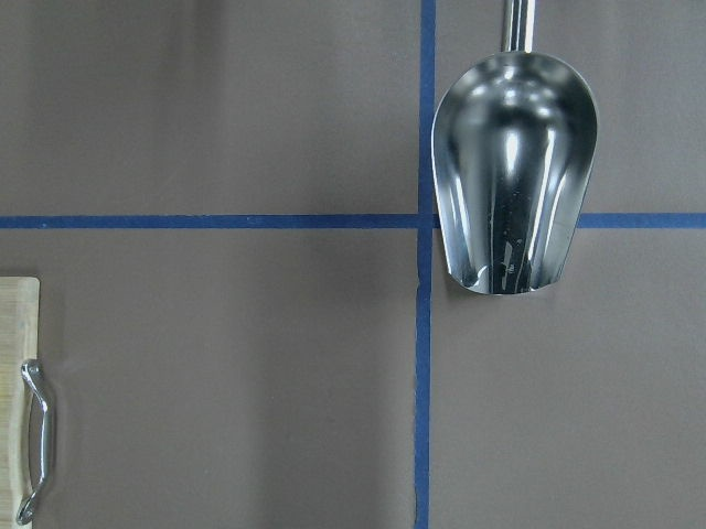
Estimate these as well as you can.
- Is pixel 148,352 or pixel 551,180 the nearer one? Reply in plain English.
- pixel 551,180
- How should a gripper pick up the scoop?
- Grip it by its narrow handle at the top of the view, keeping clear of the thin rim of the bowl.
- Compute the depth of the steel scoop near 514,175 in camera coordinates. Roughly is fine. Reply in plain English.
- 31 cm.
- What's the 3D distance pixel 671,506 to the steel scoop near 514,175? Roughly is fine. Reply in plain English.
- Close to 23 cm.
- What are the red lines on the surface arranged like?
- The lines are blue, and they form a cross.
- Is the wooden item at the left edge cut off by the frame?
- Yes, only part of it is in view.
